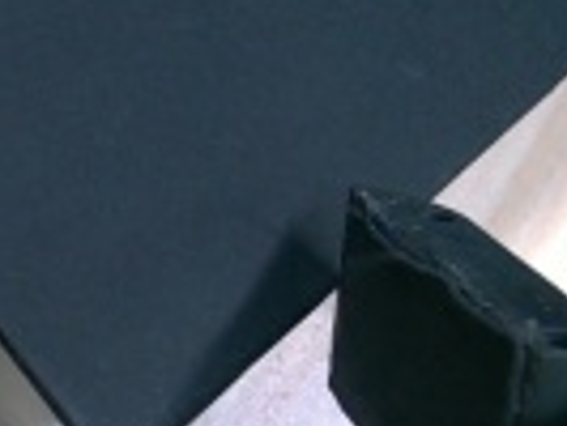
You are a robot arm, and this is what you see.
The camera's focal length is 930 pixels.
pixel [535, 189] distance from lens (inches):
7
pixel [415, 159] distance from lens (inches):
4
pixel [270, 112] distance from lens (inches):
4
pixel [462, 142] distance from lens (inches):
5
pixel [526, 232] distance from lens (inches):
7
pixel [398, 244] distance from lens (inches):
4
